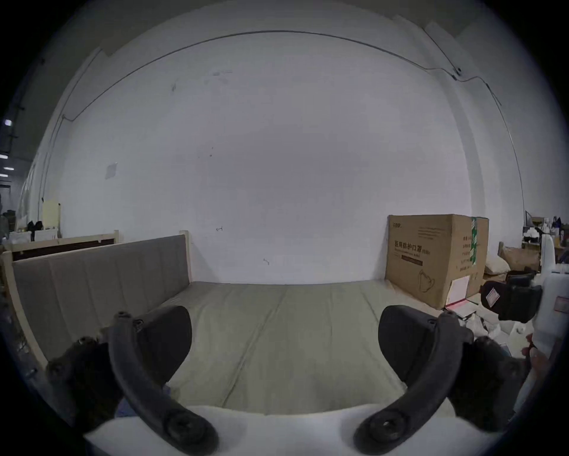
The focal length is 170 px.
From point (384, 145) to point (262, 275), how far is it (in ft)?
4.59

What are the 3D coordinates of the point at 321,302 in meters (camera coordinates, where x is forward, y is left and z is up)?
(0.854, -0.198, -0.400)

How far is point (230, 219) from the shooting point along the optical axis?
113.0 centimetres

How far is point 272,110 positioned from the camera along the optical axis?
1091mm

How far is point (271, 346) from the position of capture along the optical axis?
49.9 centimetres

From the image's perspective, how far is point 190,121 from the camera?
3.508 ft

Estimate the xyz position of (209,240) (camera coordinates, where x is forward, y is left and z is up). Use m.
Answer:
(1.133, 0.537, -0.082)

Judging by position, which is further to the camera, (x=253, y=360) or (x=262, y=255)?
(x=262, y=255)

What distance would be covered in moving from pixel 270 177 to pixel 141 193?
3.679 ft

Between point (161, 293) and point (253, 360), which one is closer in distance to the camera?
point (253, 360)

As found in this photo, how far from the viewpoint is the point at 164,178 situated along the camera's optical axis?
3.573 ft

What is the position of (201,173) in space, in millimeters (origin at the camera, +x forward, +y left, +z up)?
(1105, 610, 409)

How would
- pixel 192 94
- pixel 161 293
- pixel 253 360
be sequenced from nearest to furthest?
pixel 253 360, pixel 161 293, pixel 192 94

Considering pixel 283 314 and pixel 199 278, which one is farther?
pixel 199 278

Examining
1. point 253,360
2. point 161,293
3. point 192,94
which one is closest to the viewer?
point 253,360

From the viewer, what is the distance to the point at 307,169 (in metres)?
1.12

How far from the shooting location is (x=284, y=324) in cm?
64.7

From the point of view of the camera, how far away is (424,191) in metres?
1.14

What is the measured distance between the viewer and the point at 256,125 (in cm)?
109.6

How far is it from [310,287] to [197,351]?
2.662 ft

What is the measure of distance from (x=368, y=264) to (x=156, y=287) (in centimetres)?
141.0

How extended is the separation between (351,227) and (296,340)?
867 millimetres

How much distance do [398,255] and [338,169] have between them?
75.6 cm
